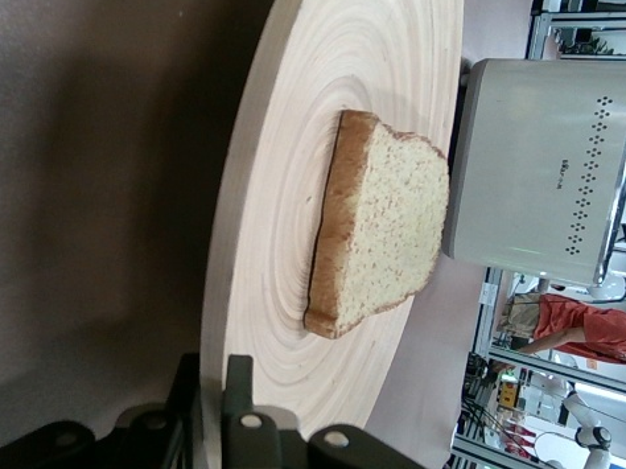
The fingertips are 0.04 m off the tabletop.
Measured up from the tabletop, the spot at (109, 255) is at 0.00 m.
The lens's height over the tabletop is 0.12 m.
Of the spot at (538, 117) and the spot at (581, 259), the spot at (538, 117) is lower.
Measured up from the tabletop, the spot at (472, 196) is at 0.03 m.
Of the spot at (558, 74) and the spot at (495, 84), the spot at (495, 84) is lower.
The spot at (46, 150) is 0.00 m above the tabletop.
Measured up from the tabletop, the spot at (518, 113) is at 0.07 m.
